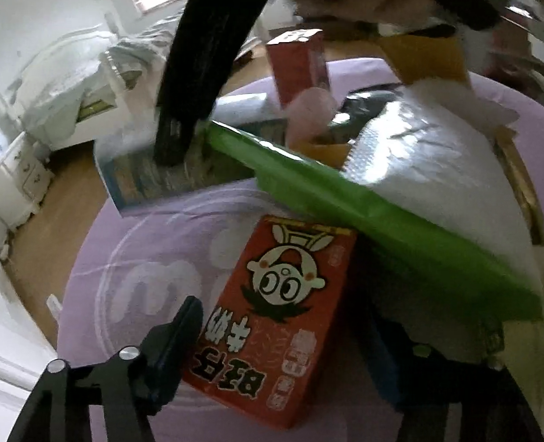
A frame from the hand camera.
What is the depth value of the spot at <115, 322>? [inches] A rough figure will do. 6in.
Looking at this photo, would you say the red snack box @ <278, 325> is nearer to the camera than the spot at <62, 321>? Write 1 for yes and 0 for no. 1
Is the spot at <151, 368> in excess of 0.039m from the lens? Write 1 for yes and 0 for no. 1
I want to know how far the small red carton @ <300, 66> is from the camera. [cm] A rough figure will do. 16cm.
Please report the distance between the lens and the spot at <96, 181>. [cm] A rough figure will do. 155cm.
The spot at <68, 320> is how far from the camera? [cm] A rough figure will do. 16cm.
